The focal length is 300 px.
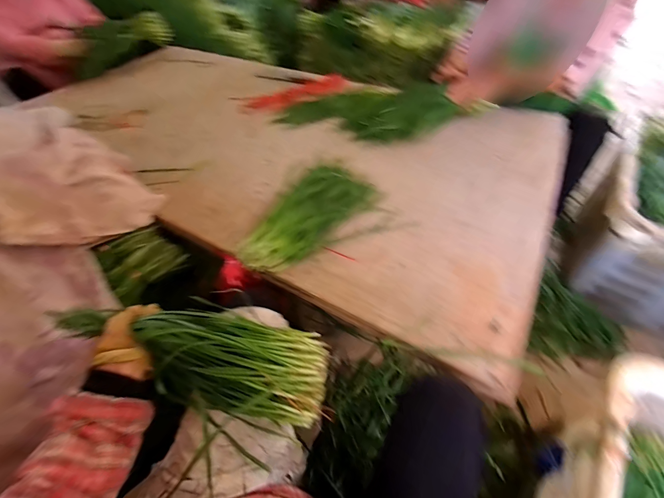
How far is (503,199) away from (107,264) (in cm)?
92.9

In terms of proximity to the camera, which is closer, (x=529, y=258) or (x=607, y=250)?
(x=529, y=258)

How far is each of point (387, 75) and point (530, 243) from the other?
50.78 inches

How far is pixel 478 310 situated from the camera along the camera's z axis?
1.706 feet

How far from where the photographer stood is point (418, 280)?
57.3 cm

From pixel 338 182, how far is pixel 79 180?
54.8 cm

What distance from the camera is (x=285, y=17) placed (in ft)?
6.286

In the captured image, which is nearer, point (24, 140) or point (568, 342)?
point (24, 140)

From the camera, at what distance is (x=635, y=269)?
30.86 inches

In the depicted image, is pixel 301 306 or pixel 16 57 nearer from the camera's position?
pixel 301 306

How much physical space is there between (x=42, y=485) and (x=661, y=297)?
123.4 centimetres

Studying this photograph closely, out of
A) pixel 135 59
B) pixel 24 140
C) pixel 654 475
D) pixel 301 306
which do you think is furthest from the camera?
pixel 135 59

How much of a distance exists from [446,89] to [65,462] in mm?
1089

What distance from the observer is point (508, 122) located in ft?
2.727

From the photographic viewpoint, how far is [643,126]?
39.66 inches

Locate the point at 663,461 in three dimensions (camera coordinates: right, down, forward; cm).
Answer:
(57.4, 36.9, 51.5)

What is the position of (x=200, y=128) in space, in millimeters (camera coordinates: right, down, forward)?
(-430, -391, 981)

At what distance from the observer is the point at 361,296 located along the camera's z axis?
558 millimetres

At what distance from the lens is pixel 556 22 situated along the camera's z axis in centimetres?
93.7

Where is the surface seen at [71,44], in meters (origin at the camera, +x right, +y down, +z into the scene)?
(-1.239, -0.975, 1.432)

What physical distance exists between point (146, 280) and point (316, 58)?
5.236ft

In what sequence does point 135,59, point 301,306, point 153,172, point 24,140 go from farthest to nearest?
point 135,59, point 301,306, point 153,172, point 24,140

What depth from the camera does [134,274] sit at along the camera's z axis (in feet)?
2.323
